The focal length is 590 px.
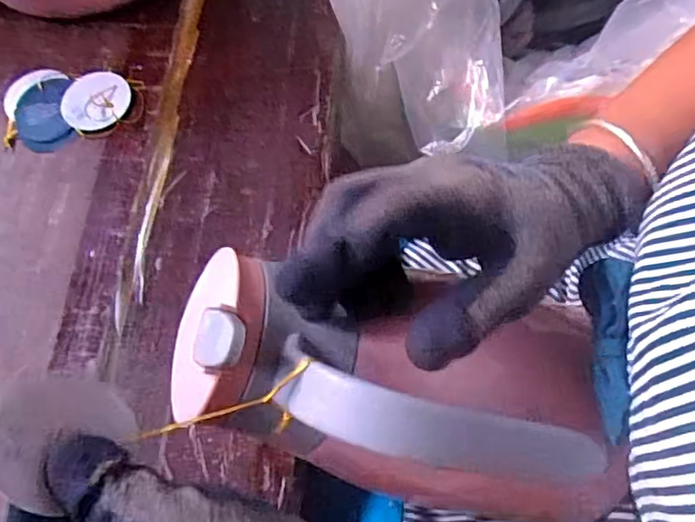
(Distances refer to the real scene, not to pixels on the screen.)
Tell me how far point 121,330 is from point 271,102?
0.200m

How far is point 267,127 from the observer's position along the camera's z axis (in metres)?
0.446

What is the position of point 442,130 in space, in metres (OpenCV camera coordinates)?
(0.079, -0.109, 0.489)

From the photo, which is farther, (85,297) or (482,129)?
(482,129)

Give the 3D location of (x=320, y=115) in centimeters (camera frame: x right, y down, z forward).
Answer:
(-2.0, -11.0, 44.5)

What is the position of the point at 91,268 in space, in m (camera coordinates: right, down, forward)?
(-0.176, 0.005, 0.404)

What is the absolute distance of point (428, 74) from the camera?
484 mm

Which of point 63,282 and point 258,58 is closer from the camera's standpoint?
point 63,282

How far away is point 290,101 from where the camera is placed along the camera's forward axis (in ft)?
1.473

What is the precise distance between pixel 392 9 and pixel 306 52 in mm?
77

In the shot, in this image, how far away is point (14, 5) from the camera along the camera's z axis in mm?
480

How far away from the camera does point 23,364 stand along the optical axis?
37.2cm

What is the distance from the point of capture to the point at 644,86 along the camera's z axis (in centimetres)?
33.2

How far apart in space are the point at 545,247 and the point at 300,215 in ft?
0.652

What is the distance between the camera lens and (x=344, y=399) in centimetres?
22.4

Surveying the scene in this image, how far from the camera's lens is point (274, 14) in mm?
469

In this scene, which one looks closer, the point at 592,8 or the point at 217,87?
the point at 217,87

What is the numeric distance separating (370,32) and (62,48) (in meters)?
0.252

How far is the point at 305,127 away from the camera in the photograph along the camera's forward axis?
44.3 centimetres

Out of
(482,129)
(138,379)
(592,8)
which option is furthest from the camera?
(592,8)

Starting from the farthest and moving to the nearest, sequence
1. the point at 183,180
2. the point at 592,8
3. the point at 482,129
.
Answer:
the point at 592,8
the point at 482,129
the point at 183,180

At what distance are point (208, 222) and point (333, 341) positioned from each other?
7.03 inches

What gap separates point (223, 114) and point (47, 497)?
0.320 meters
